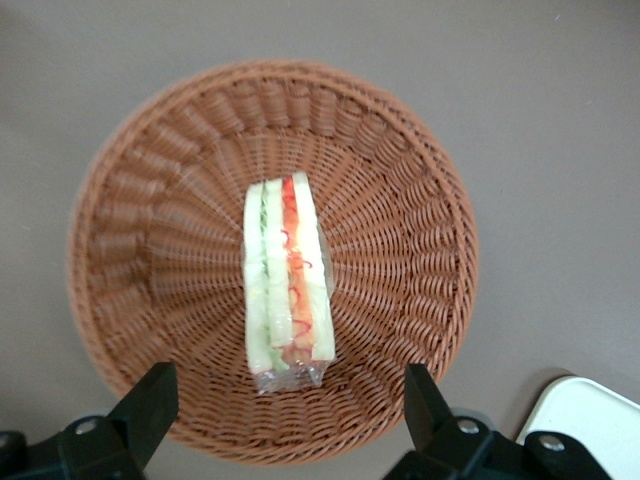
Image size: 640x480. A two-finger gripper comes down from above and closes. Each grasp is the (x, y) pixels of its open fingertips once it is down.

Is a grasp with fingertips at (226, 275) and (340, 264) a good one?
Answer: Yes

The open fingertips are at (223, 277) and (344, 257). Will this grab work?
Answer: Yes

